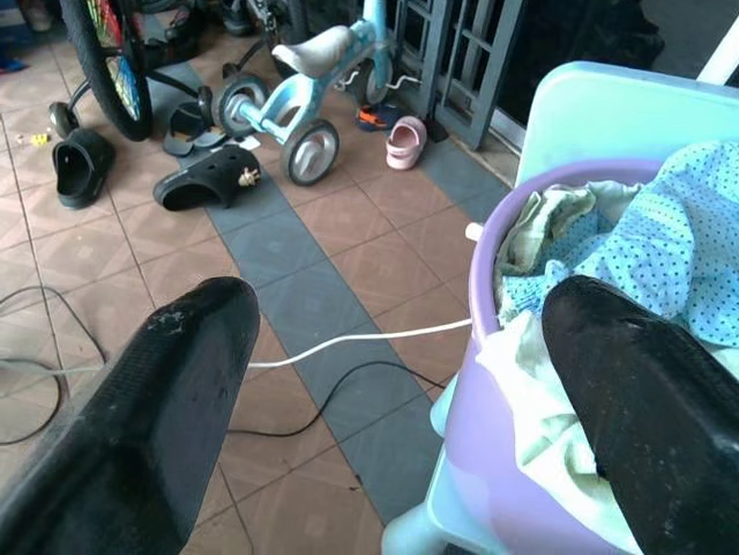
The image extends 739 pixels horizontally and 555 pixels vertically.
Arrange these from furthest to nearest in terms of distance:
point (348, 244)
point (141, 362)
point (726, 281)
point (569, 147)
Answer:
1. point (348, 244)
2. point (569, 147)
3. point (726, 281)
4. point (141, 362)

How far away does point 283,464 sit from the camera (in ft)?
2.73

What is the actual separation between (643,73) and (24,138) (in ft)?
4.87

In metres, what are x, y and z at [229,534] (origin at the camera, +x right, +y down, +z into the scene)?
(-0.234, 0.419, 0.762)

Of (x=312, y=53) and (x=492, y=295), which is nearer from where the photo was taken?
(x=492, y=295)

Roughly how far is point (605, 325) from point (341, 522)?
818 mm

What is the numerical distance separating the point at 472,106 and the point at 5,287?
1.21 meters

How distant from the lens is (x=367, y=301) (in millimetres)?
1032

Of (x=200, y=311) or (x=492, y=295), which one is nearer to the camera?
(x=200, y=311)

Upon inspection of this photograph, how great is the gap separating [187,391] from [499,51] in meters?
1.22

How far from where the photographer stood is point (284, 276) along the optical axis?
1.06 m

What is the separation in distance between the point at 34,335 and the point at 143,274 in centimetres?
24.0

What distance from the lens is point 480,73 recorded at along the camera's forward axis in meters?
1.23

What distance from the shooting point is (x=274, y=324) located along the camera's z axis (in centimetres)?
99.3

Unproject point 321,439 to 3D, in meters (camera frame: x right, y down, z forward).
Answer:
(-0.092, 0.296, 0.858)

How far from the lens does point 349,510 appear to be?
795mm

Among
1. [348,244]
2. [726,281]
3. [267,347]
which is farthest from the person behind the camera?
[348,244]

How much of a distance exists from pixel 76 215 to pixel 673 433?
1.32m

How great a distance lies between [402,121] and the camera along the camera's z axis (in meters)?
1.27

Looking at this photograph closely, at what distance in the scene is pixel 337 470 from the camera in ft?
2.73

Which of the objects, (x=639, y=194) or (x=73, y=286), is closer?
(x=639, y=194)

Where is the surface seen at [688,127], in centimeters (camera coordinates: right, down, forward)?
(27.6, -13.2, 39.9)

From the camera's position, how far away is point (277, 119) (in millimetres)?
1229
